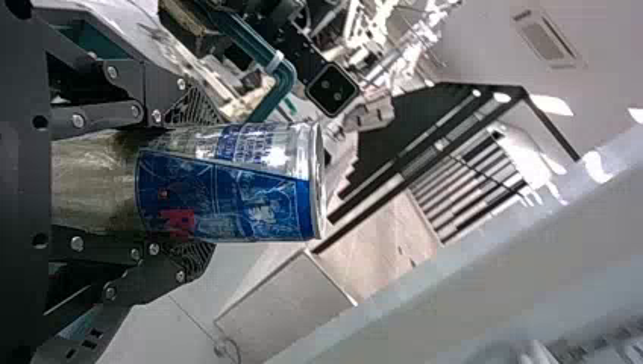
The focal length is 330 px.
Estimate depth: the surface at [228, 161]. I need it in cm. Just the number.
12.6
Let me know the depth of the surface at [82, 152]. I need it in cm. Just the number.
12.5
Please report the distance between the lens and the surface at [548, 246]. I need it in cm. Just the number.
20.6
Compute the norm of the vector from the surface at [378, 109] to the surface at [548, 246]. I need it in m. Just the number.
2.566
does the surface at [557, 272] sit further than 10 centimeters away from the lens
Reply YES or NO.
YES.
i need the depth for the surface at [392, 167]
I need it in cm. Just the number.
134.5
